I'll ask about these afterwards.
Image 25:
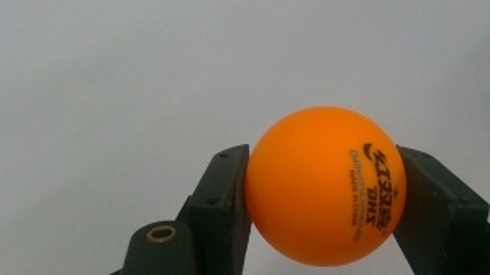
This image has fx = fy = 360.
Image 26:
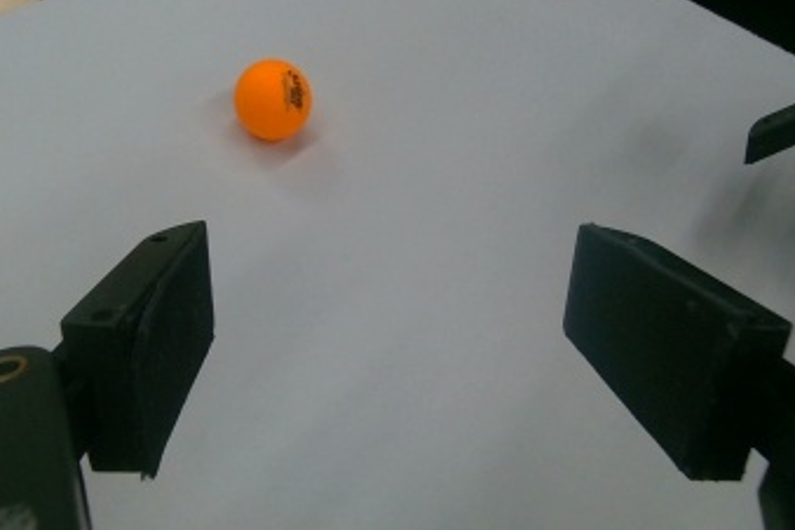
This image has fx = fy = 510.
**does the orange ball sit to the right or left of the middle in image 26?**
left

